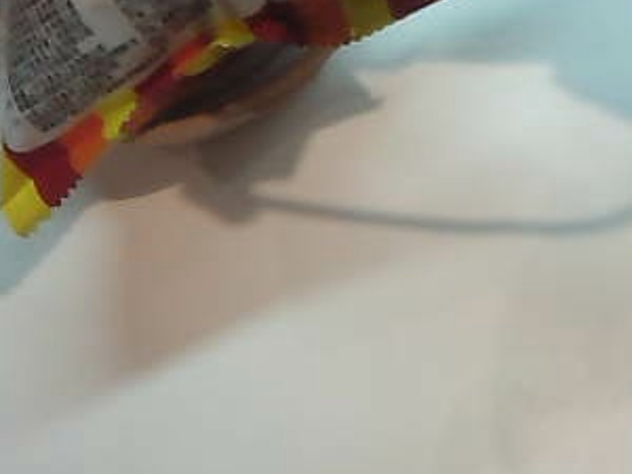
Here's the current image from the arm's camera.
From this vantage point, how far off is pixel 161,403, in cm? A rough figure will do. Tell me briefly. Measured from the camera, pixel 161,403 is 29 cm away.
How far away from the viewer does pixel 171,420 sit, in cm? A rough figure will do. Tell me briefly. The depth of pixel 171,420 is 29 cm.
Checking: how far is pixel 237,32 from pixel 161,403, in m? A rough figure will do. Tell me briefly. distance from pixel 237,32 to pixel 161,403 is roughly 0.11 m
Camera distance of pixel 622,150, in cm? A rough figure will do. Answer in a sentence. In this image, the depth of pixel 622,150 is roughly 31 cm.
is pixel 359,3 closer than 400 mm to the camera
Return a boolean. True
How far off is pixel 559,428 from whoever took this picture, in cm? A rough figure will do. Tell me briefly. The range from the camera to pixel 559,428 is 28 cm.
